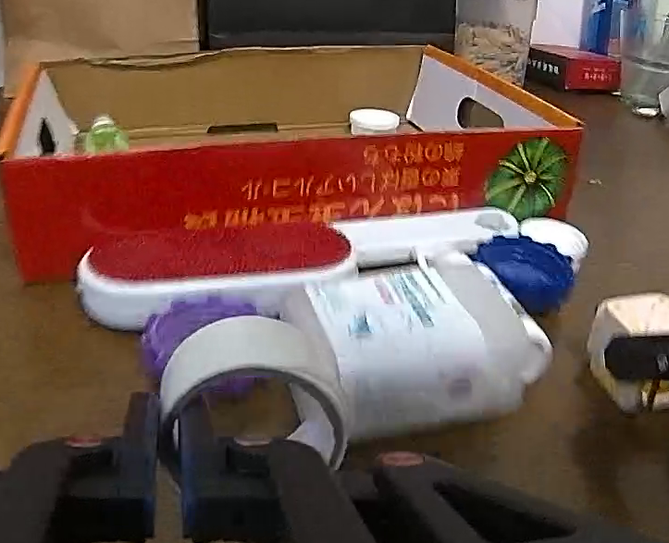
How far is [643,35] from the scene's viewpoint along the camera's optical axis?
76.2 cm

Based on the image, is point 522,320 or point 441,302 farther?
point 522,320

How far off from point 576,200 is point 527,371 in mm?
235

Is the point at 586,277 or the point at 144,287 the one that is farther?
the point at 586,277

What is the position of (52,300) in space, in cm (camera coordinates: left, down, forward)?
(13.9, 1.5, 32.3)

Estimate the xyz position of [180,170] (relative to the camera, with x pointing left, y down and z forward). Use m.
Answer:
(0.073, -0.049, 0.324)

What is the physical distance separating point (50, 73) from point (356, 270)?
313 millimetres

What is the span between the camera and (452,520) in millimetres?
81

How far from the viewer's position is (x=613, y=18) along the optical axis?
78.9 cm

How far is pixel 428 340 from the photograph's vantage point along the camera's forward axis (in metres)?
0.246

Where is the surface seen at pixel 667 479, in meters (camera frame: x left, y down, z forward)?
(-0.137, 0.082, 0.246)

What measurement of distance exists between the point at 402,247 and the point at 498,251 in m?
0.051

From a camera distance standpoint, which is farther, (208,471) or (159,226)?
(159,226)

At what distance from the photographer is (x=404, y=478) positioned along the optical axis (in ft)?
0.310

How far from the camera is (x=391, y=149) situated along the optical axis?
355 mm

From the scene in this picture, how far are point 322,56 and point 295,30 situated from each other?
117mm

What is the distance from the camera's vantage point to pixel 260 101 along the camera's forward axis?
0.553 meters

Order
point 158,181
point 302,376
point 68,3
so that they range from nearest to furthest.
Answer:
point 302,376 → point 158,181 → point 68,3

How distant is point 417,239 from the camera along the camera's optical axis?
0.362 meters

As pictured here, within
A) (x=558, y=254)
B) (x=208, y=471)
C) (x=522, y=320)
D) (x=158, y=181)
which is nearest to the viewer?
(x=208, y=471)

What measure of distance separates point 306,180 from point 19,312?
15.7 cm

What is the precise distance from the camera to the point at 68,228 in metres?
0.321

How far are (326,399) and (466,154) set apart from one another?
0.251 metres
